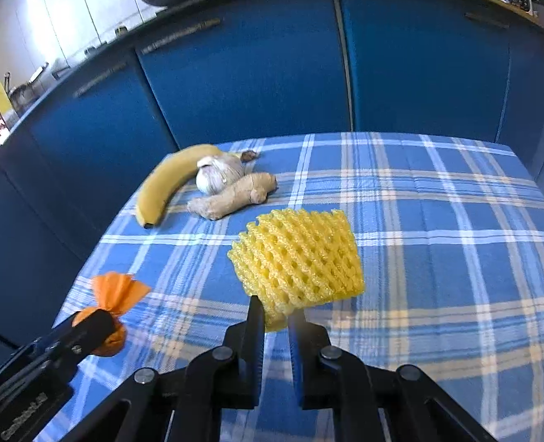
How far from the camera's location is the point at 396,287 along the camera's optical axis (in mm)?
156

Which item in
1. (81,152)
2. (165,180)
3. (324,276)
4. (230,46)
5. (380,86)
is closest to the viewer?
(324,276)

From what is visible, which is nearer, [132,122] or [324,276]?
[324,276]

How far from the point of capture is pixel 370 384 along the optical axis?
2.24 inches

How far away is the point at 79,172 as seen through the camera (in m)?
0.516

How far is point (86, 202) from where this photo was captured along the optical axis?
585mm

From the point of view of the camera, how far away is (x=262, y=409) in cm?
12.1

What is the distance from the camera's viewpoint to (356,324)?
14.7 cm

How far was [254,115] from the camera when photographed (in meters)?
0.478

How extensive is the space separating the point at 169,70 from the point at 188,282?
0.410 m

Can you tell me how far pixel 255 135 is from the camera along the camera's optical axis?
0.510 meters

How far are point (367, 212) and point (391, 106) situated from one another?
15.33 inches

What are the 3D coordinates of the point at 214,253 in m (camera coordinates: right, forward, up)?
(-0.051, 0.219, -0.028)

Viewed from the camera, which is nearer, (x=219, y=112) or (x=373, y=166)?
(x=373, y=166)

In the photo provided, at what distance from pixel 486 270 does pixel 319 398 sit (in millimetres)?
172

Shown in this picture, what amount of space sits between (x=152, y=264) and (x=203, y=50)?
1.258ft

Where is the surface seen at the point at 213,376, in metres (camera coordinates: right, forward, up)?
(-0.017, 0.063, -0.045)

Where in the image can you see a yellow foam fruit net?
(298, 261)
